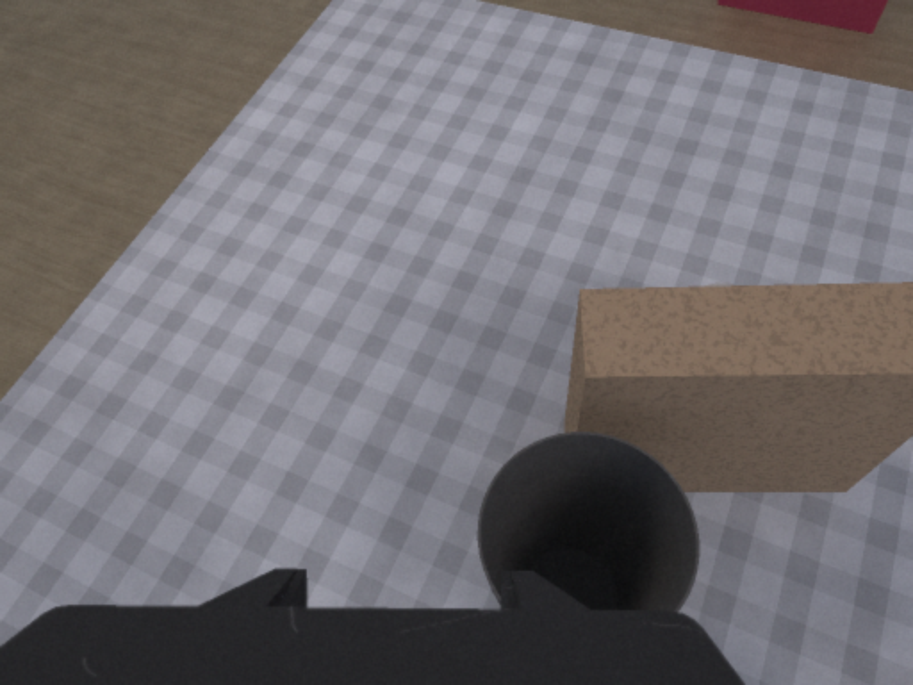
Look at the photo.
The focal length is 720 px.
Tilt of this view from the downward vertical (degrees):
31
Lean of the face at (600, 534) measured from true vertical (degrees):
11
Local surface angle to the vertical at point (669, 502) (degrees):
4
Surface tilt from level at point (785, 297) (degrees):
0
